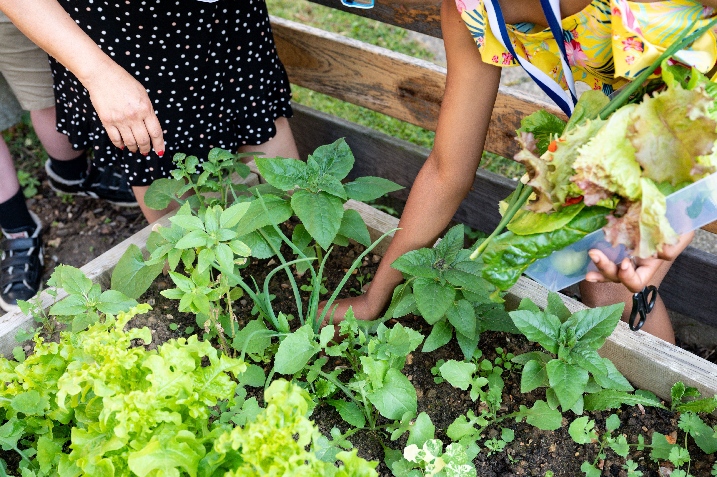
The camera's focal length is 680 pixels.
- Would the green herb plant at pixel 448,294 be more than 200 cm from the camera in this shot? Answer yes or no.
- No.
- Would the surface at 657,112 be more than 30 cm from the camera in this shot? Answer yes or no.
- Yes.
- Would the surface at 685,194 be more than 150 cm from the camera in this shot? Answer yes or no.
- No.
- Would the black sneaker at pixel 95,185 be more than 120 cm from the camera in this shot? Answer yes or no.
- Yes.
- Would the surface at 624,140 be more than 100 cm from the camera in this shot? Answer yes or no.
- No.
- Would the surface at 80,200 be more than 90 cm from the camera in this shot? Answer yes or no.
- Yes.
